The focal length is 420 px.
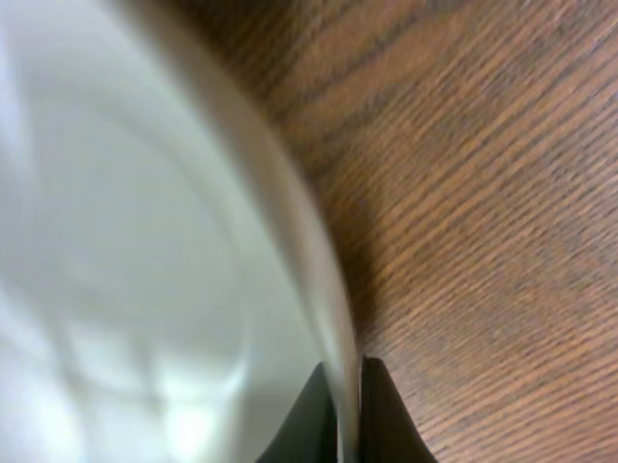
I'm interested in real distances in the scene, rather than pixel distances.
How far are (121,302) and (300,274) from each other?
0.06 meters

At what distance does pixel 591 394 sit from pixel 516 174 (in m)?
0.06

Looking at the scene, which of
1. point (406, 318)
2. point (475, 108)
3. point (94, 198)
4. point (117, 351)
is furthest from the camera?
point (117, 351)

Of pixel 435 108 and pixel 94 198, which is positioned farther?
pixel 94 198

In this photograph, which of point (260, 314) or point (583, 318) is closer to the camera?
point (583, 318)

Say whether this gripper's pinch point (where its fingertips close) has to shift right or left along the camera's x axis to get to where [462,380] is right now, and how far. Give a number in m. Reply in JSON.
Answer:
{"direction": "right", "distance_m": 0.033}

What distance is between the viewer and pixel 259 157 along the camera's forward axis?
0.345 ft

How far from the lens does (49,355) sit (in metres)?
0.16

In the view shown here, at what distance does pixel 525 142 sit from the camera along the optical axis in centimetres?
8.2

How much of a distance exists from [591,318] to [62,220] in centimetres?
14.8

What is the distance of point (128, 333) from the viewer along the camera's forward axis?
5.57 inches

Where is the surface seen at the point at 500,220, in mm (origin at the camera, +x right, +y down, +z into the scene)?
(42, -2, 89)

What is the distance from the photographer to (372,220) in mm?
100

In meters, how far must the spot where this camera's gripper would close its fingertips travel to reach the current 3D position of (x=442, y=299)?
0.03

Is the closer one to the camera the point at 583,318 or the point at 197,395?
the point at 583,318

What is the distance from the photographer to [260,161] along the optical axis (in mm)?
105

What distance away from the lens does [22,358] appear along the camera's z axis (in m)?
0.17

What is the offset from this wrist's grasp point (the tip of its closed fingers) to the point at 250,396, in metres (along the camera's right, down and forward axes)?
(-0.025, 0.017, 0.037)

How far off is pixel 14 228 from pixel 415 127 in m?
0.13

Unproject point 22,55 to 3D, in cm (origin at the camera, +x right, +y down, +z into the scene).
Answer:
(-7.6, -4.7, 11.7)

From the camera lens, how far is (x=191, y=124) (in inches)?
4.22

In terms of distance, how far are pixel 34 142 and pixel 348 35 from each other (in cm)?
9.7

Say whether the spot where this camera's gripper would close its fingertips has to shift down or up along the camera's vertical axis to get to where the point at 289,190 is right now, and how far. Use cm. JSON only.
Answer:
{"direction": "up", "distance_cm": 4.5}

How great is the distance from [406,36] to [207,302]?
3.47 inches

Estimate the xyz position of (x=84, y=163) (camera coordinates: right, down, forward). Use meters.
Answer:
(-0.063, -0.019, 0.123)

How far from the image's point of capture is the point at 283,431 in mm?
66

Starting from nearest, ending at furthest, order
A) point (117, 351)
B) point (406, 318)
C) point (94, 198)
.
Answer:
point (406, 318) < point (94, 198) < point (117, 351)
